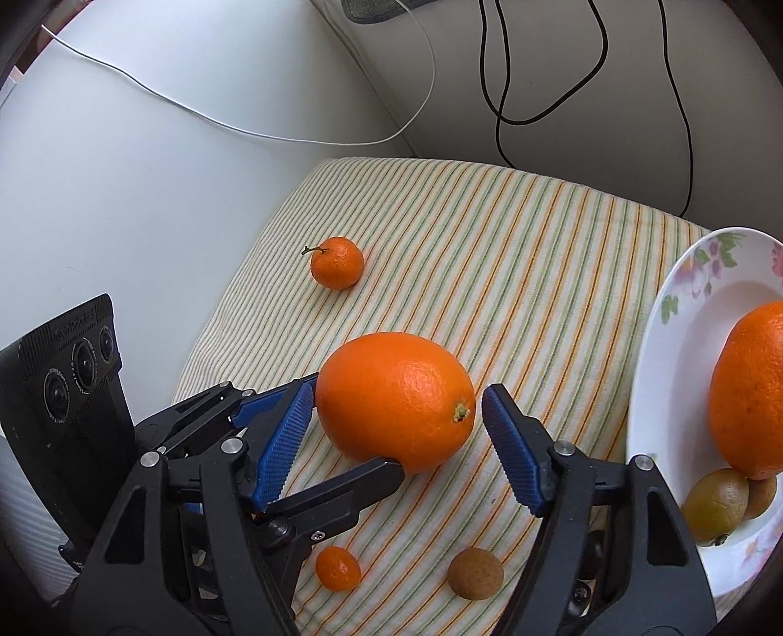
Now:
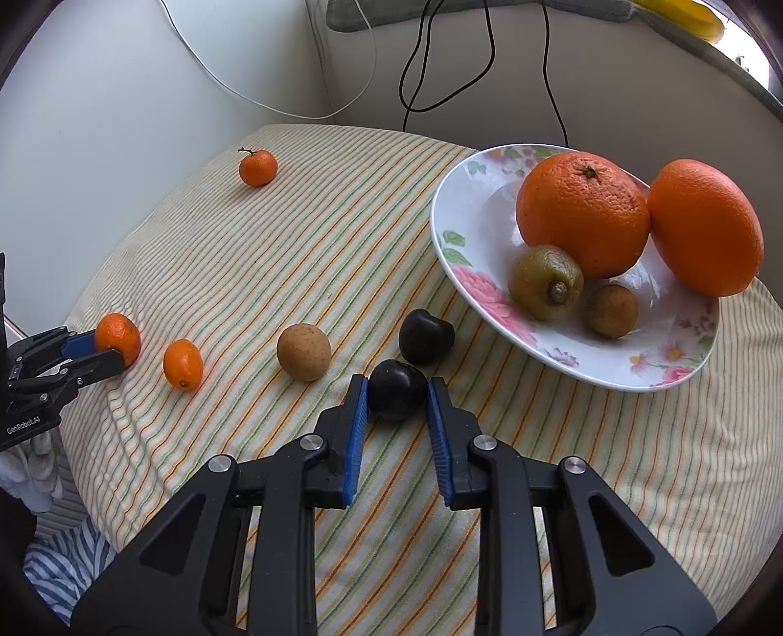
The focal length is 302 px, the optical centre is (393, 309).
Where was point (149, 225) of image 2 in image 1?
[219, 330]
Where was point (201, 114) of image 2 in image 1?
[233, 177]
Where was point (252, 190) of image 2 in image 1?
[338, 293]
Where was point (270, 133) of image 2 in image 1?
[330, 179]
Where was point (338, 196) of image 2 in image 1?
[473, 325]
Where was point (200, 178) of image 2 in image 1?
[262, 258]
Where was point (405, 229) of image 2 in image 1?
[576, 391]
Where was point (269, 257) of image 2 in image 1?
hidden
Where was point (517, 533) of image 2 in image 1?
on the gripper
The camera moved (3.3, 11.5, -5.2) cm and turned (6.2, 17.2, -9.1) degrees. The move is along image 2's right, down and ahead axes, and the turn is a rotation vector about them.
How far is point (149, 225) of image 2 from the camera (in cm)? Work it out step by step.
Match in image 1: (219, 330)
Lens distortion: too large to triangulate
Depth: about 26.2 cm
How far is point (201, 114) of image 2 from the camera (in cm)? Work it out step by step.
Match in image 1: (233, 177)
Lens distortion: too large to triangulate
Depth: about 28.0 cm
